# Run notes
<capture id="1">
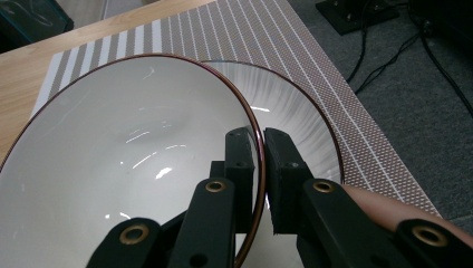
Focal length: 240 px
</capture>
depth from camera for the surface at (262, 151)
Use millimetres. The camera is 93 millimeters from the surface at (262, 151).
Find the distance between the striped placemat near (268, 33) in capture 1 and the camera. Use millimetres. It's roughly 251 millimeters from the lens.
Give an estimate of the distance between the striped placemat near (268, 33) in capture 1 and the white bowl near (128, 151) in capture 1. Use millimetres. Straight line: 177 millimeters.
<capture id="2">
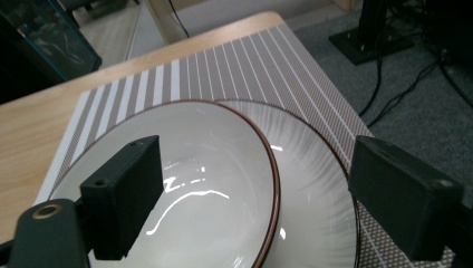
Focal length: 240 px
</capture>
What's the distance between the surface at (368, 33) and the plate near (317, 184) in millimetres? Close to 1311 millimeters.
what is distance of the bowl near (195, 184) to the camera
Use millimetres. It's roughly 189 millimeters from the lens.
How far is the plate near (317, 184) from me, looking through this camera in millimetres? I'd say 153 millimeters.
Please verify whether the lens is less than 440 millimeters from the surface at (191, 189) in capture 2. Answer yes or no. yes
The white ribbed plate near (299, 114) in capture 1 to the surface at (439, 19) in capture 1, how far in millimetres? About 1255 millimeters, straight-line.
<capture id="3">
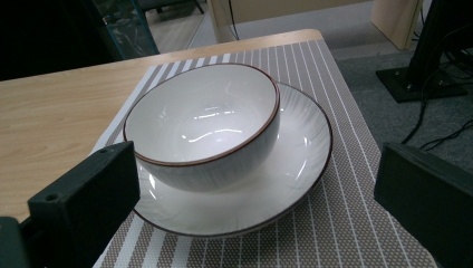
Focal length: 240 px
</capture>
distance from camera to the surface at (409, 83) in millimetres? It's about 1225 millimeters away.
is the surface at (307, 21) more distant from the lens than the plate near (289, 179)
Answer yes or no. yes
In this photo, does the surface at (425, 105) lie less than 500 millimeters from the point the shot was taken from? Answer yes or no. no
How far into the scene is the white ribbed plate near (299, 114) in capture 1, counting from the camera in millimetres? About 162 millimeters.
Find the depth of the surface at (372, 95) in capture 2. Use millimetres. Depth: 1046 millimeters.
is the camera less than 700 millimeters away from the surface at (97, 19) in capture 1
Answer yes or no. no
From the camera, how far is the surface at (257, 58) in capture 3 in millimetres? It's 379 millimeters away.
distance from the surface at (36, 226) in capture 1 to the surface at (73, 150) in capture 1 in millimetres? Looks like 51 millimeters.
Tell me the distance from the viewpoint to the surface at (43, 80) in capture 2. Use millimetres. 1232 millimeters, roughly.
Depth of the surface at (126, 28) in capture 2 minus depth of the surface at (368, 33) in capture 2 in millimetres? 1130 millimeters farther.
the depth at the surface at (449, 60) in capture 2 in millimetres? The depth is 1036 millimeters.
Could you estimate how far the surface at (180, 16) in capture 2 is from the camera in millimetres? Roughly 2116 millimeters.
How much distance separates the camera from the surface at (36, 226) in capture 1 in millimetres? The surface at (36, 226) in capture 1 sits about 130 millimeters away.
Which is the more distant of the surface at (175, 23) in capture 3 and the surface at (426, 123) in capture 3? Farther: the surface at (175, 23) in capture 3
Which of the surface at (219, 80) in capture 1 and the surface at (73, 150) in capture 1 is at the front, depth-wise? The surface at (219, 80) in capture 1 is closer to the camera.
